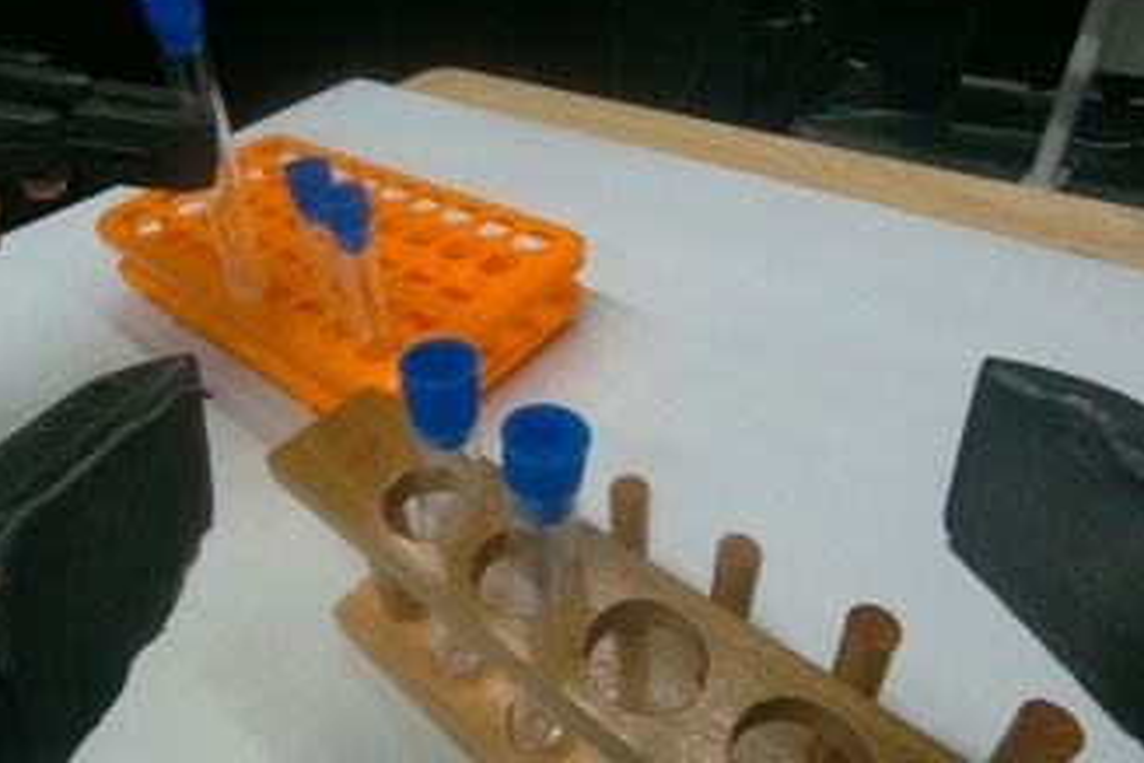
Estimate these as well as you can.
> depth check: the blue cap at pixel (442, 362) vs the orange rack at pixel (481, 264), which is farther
The orange rack.
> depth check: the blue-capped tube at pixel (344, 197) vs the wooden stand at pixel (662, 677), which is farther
The blue-capped tube.
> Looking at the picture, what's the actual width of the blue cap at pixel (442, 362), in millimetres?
~14 millimetres.
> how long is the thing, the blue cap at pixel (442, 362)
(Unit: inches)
~0.9 inches.
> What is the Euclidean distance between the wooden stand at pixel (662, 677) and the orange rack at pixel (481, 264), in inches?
~8.1 inches.
